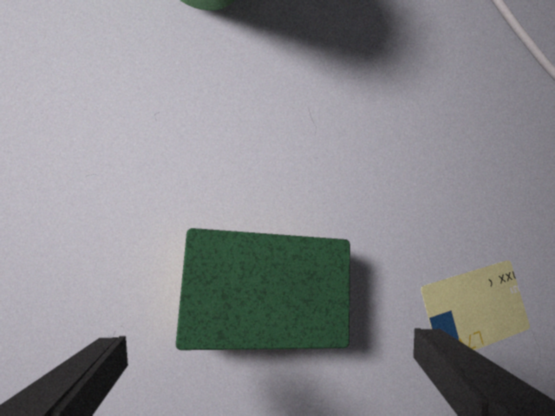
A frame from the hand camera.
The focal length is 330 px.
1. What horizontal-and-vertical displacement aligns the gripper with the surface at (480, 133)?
17.6cm to the right / 9.0cm up.
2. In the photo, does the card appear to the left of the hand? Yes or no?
No.
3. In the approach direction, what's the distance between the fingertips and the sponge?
About 5.9cm.
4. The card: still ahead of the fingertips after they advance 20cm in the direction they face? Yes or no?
No.
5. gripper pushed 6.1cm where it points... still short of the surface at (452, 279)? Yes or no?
Yes.
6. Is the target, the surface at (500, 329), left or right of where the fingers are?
Right.
